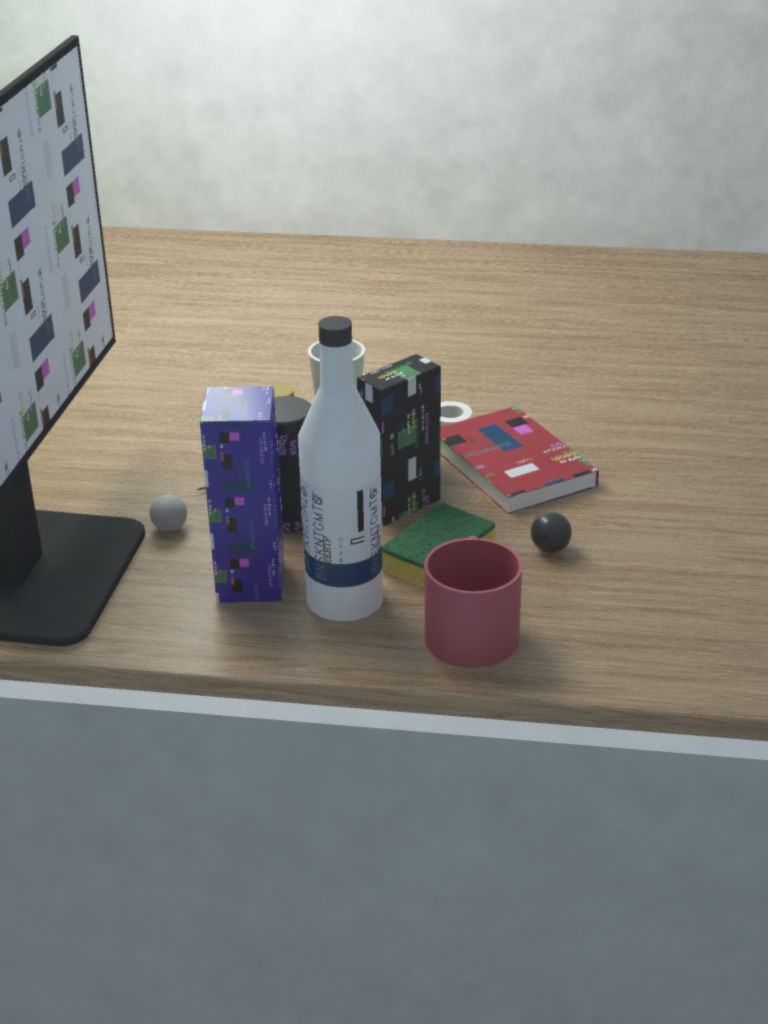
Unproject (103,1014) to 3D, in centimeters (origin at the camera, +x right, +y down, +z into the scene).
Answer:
(-24.3, 43.5, 131.9)

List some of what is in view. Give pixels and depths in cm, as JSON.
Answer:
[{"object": "ball", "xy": [551, 532], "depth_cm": 155.1}, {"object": "bottle", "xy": [340, 487], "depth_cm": 140.2}]

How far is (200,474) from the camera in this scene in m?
1.723

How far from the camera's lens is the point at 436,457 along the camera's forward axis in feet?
5.366

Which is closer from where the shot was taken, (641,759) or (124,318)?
(641,759)

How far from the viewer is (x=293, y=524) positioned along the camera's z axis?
160.7cm

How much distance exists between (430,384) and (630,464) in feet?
0.932

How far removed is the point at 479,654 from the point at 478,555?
101mm

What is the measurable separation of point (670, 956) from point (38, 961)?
52.9 cm

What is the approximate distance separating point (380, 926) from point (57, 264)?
73.2cm

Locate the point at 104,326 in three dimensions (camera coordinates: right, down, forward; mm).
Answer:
(-307, -204, 1670)

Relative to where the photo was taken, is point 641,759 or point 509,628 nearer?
point 641,759

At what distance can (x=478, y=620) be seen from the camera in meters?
1.389

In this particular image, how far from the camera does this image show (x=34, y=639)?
4.770 feet

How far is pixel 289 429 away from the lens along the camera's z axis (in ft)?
5.081

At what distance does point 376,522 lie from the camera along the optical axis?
1.446 m

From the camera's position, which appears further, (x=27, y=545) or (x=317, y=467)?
(x=27, y=545)

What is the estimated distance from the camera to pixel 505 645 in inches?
55.83
